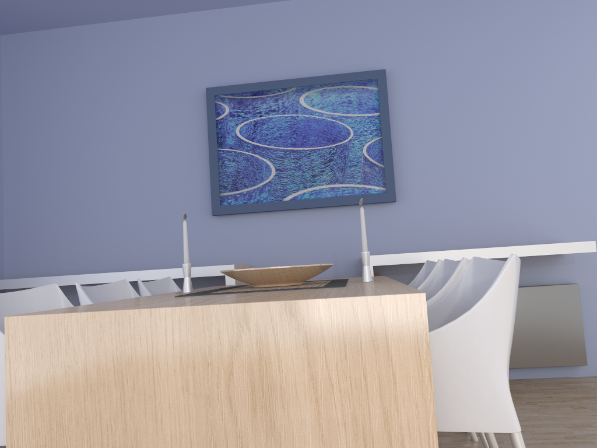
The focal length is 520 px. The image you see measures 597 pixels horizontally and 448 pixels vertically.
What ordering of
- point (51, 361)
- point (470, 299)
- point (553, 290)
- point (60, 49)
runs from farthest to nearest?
1. point (60, 49)
2. point (553, 290)
3. point (470, 299)
4. point (51, 361)

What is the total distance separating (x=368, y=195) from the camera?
3438 mm

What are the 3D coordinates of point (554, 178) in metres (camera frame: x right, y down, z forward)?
(1.67, -0.30, 3.38)

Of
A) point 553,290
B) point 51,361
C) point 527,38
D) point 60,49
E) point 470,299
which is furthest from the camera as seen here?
point 60,49

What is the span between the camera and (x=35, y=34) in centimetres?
390

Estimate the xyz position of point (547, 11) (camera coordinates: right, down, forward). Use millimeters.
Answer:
(1668, -1426, 3469)

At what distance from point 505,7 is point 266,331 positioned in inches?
128

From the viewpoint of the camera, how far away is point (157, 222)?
12.0ft

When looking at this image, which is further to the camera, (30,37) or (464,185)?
(30,37)

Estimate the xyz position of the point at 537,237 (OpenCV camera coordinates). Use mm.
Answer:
(1557, 85, 3363)

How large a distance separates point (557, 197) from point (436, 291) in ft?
5.22

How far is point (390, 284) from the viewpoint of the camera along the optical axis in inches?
67.3

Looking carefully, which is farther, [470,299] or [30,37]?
[30,37]

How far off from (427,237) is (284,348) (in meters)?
2.45

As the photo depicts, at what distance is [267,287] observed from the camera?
2.10 meters

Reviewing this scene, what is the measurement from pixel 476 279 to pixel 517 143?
2079 mm

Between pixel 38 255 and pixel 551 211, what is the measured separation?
11.7ft

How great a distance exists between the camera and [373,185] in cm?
344

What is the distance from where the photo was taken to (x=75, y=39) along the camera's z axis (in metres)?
3.85

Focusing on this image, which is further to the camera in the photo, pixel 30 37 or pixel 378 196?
pixel 30 37

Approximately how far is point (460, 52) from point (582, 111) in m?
0.88

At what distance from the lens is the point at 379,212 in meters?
3.49

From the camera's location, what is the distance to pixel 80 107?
3805 mm
